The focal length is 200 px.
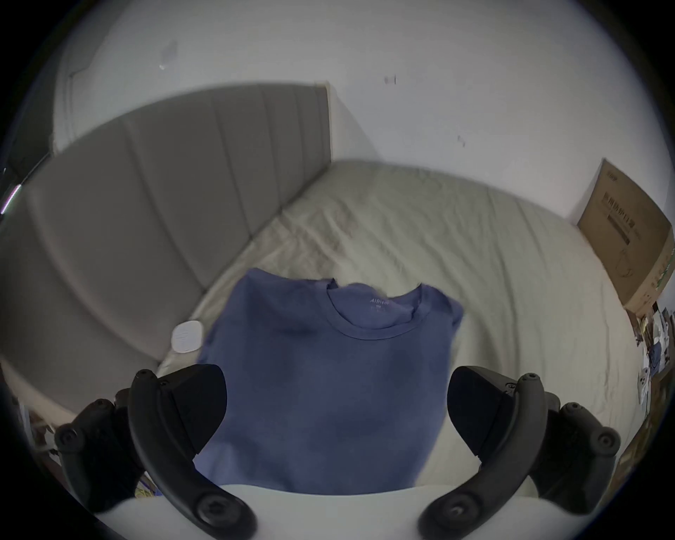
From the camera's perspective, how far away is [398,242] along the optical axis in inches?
15.30

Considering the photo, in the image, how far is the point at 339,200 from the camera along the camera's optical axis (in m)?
0.524

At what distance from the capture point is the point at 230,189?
12.51 inches

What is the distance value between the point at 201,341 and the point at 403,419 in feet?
0.963

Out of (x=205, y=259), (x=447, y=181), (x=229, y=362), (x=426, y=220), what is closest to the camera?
(x=229, y=362)

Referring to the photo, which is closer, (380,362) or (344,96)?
(380,362)

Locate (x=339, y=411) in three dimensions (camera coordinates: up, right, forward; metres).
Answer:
(-0.162, 0.002, 0.193)

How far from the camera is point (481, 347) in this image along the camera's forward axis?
0.230 meters

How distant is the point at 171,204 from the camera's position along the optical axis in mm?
209

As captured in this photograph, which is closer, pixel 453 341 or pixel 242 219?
pixel 453 341

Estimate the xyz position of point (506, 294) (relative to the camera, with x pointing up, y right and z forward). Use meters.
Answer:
(-0.045, 0.317, 0.288)

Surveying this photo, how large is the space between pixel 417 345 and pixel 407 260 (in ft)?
0.536

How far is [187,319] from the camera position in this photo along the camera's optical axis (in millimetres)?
272

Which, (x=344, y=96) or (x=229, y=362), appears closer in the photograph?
(x=229, y=362)

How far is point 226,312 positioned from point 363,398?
230 millimetres

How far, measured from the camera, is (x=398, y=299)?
0.296m

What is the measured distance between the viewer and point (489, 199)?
1.812ft

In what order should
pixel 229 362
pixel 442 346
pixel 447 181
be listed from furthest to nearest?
pixel 447 181, pixel 442 346, pixel 229 362

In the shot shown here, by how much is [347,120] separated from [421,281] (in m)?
0.801

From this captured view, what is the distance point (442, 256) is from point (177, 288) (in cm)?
47.4

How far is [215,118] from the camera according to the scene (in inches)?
8.88

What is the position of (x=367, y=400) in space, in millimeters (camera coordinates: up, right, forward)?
(-152, 34, 201)

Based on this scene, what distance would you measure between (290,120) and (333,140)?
0.453 meters
